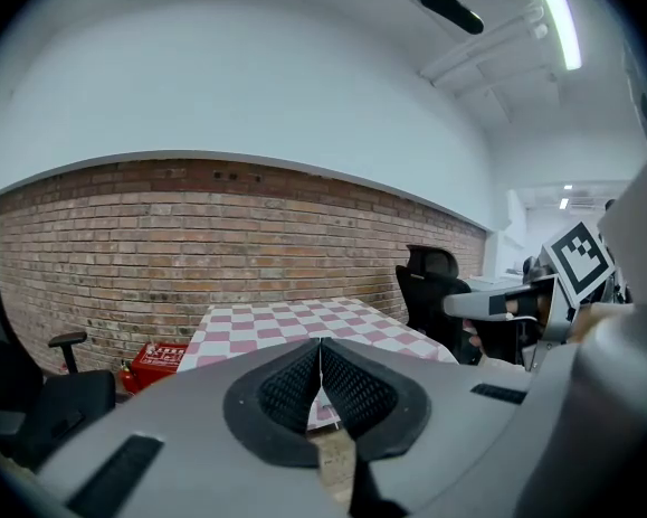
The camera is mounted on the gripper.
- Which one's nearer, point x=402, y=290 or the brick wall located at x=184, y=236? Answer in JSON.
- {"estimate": "brick wall located at x=184, y=236"}
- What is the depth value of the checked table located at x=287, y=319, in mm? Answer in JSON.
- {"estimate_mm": 673}
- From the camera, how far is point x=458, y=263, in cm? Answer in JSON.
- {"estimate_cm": 162.9}
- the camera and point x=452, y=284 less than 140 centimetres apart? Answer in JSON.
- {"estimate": true}
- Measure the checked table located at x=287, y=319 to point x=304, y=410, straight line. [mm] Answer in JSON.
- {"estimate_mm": 625}
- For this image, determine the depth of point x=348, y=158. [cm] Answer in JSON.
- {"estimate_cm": 78.2}
